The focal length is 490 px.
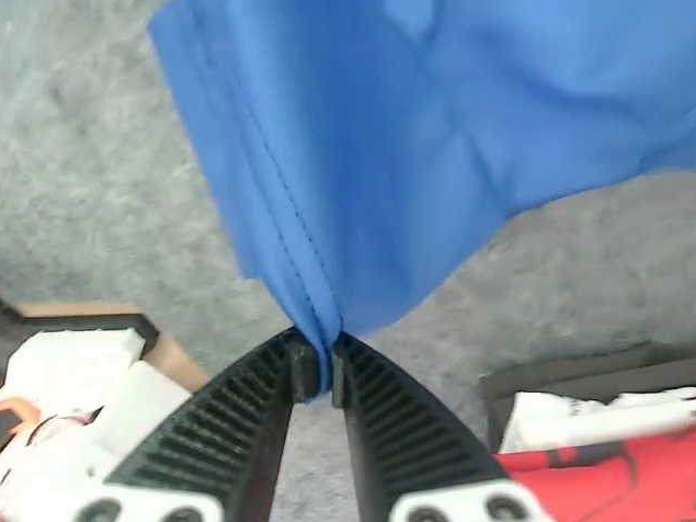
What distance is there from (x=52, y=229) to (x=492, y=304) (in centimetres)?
19.7

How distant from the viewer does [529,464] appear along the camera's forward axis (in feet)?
0.592

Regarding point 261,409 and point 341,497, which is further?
point 341,497

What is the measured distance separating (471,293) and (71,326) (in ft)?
0.620

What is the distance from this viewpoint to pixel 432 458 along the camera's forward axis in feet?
0.284

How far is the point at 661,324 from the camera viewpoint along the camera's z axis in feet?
0.725

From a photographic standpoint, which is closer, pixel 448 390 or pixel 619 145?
pixel 619 145

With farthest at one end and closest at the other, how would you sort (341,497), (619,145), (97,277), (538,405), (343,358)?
(341,497), (97,277), (538,405), (619,145), (343,358)

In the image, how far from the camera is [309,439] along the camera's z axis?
26.9 cm

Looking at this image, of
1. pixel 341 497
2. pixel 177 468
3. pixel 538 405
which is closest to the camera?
pixel 177 468

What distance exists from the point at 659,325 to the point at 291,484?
21.1cm

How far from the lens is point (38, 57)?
0.185 metres

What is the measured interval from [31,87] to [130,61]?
4.2 centimetres

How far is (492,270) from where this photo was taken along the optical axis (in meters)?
0.214

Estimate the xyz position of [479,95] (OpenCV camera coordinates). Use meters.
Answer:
(0.047, -0.059, 0.177)

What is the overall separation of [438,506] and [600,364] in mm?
178

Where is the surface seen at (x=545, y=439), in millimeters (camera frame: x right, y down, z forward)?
(75, 68, 187)

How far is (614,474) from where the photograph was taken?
17.0cm

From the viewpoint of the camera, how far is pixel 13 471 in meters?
0.233

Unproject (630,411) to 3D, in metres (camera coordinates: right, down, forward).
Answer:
(0.111, 0.059, 0.192)

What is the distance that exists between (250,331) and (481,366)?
11.3 centimetres

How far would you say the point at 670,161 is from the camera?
0.598ft

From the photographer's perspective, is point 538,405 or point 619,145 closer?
point 619,145
